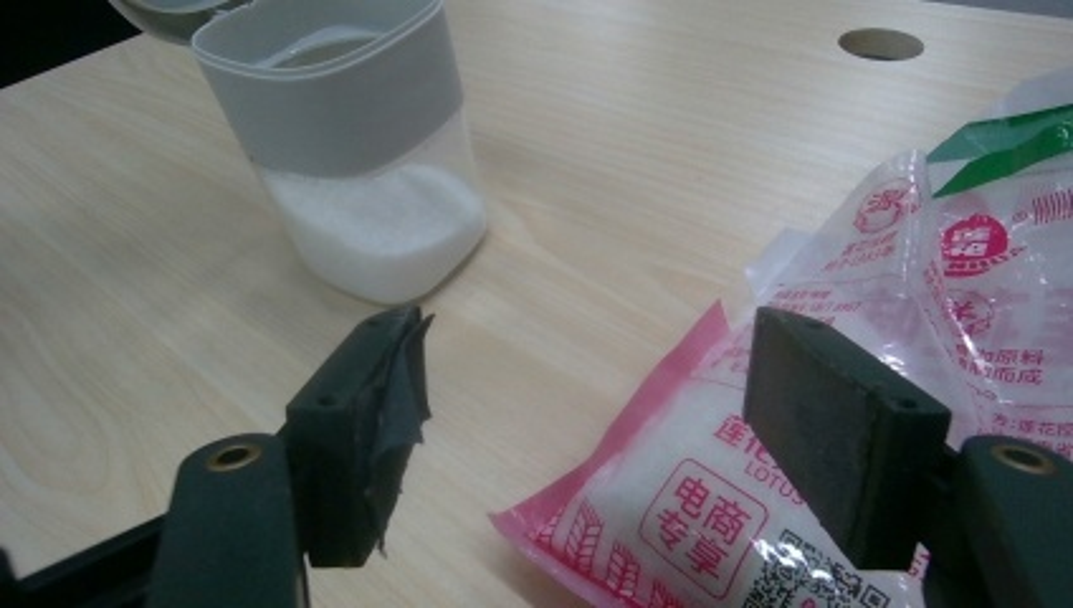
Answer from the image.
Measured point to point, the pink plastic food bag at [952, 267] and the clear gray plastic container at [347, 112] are 189 millimeters apart.
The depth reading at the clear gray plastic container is 167 millimeters.
